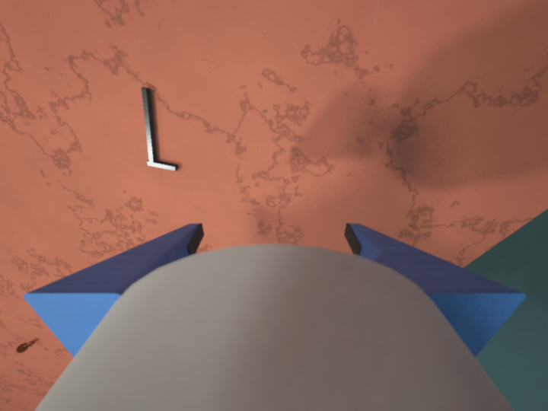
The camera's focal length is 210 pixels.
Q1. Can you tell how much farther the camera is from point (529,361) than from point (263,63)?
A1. Something like 16 centimetres.

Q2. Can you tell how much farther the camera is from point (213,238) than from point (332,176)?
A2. Something like 4 centimetres.

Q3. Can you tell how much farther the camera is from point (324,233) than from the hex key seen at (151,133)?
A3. Something like 4 centimetres.

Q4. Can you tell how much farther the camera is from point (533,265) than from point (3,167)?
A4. Something like 15 centimetres.

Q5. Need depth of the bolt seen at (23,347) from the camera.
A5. About 31 centimetres from the camera.

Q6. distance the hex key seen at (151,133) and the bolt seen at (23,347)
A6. Around 41 centimetres.

